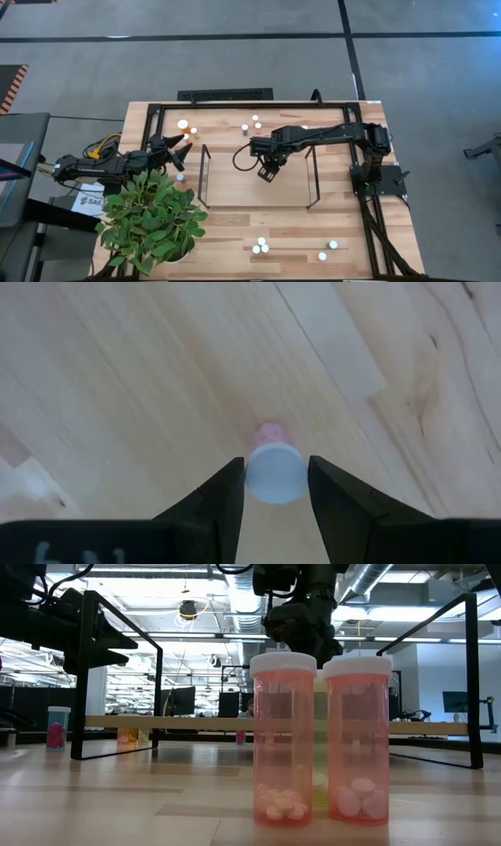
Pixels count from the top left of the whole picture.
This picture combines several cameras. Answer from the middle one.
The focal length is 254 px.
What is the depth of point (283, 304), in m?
0.153
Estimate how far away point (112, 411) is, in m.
0.167
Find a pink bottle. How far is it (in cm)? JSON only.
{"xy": [273, 470], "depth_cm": 10.3}
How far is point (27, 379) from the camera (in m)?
0.164
